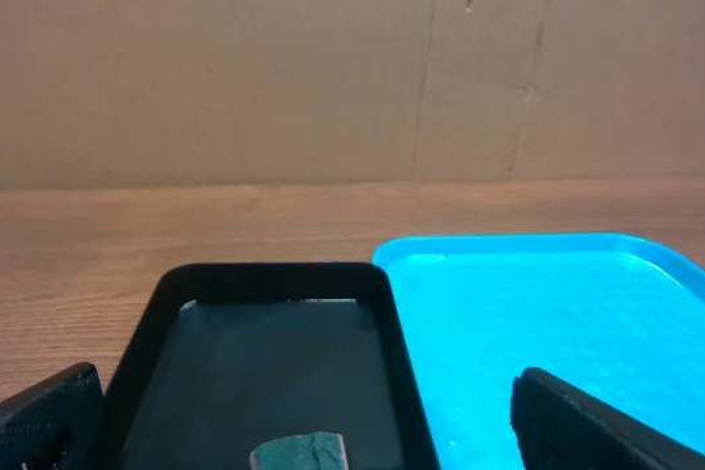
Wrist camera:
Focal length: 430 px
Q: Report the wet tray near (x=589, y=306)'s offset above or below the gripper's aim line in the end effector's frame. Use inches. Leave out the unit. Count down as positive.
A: 5.7
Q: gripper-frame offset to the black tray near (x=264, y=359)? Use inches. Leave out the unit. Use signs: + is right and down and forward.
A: [-1.3, 5.9, 6.8]
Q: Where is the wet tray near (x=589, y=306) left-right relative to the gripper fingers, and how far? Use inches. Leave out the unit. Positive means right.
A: 9.7
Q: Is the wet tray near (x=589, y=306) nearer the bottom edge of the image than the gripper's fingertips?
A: No.
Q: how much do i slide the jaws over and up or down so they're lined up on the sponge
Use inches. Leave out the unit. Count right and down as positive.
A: [0.1, 5.2]
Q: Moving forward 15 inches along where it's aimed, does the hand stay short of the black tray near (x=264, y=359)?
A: No.
